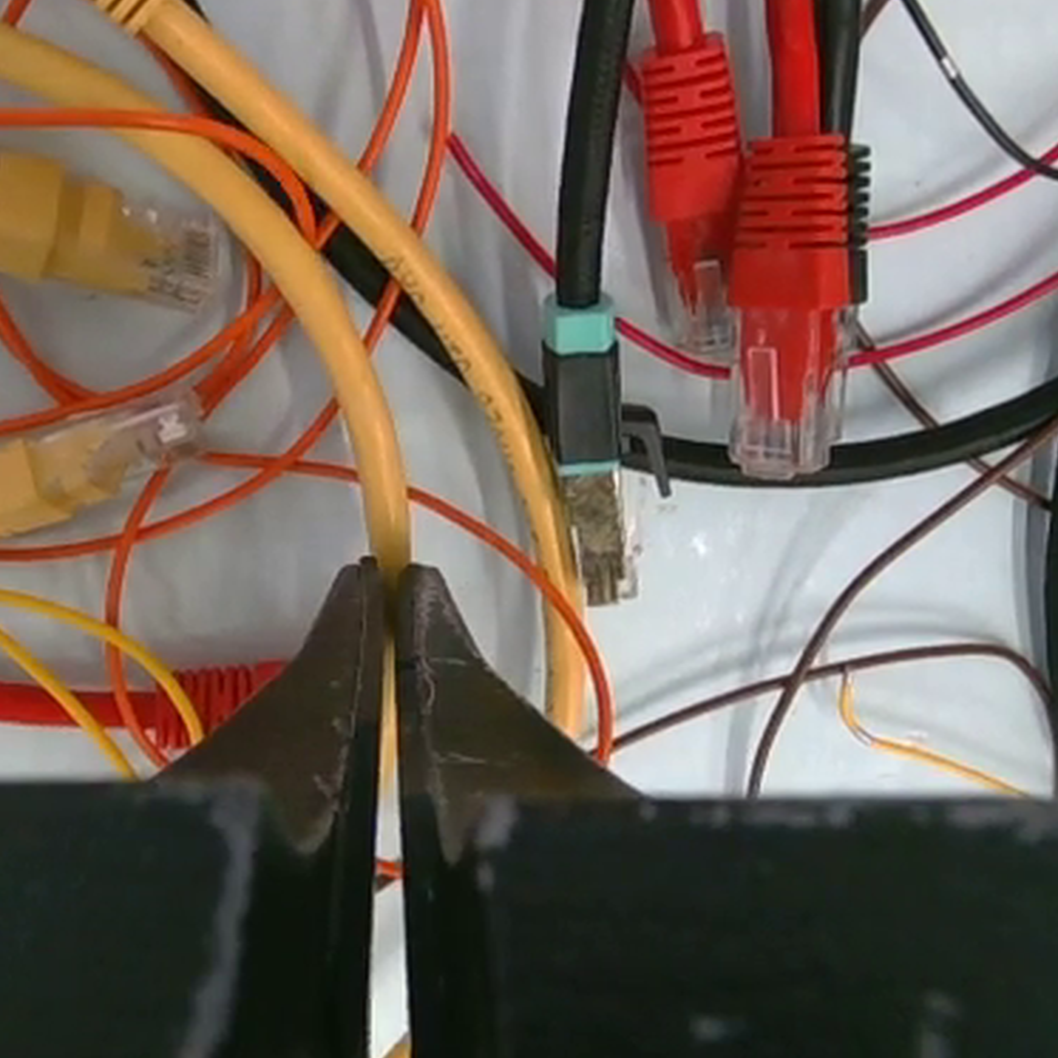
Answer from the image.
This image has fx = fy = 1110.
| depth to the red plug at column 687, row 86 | 14 cm |
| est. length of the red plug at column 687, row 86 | 4 cm |
